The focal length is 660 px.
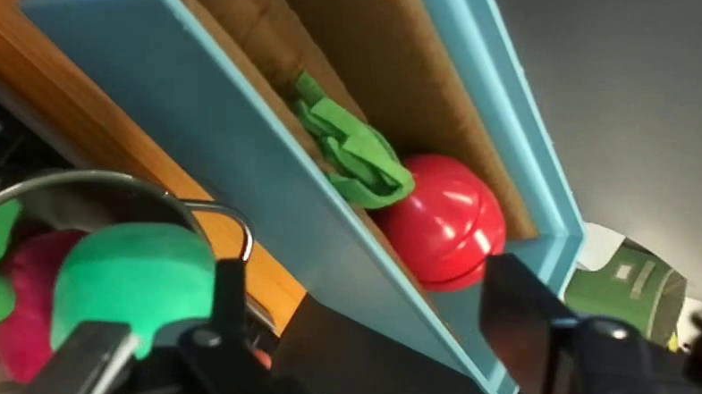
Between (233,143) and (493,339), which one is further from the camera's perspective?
(233,143)

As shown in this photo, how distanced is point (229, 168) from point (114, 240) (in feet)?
0.186

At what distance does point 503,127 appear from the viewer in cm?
31.6

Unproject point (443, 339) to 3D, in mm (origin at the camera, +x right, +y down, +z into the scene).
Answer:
(37, 59, 275)

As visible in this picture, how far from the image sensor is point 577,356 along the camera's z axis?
11.9 cm

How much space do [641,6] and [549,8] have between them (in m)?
0.051

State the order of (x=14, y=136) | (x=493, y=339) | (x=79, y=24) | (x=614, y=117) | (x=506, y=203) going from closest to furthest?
(x=493, y=339)
(x=79, y=24)
(x=14, y=136)
(x=506, y=203)
(x=614, y=117)

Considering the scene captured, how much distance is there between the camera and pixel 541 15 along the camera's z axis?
0.395m

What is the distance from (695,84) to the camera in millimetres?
376

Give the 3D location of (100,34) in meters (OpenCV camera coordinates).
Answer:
(-0.079, -0.052, 0.202)

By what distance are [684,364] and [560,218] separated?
0.239 m

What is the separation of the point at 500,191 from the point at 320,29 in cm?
12.0

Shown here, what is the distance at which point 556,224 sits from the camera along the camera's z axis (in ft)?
1.183

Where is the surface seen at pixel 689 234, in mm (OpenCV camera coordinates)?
(239, 28, 502)

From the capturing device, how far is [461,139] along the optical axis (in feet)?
1.031

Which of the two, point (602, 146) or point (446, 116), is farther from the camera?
point (602, 146)

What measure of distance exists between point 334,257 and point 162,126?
0.088 meters

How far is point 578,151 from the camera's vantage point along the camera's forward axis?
493mm

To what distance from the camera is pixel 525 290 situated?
14.9cm

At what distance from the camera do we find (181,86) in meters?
0.202

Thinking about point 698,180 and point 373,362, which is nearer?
point 373,362

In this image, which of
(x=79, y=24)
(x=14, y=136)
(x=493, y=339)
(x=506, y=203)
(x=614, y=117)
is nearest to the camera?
(x=493, y=339)

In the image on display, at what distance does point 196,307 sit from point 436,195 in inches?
4.71
